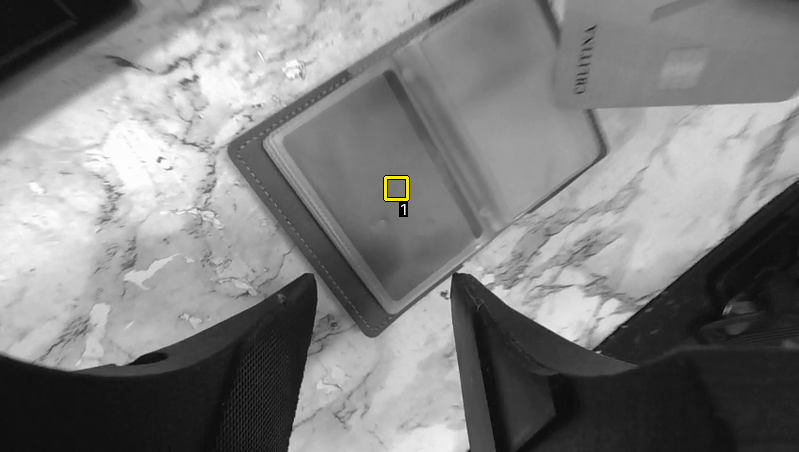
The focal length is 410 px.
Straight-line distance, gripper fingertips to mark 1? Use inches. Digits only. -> 1.8
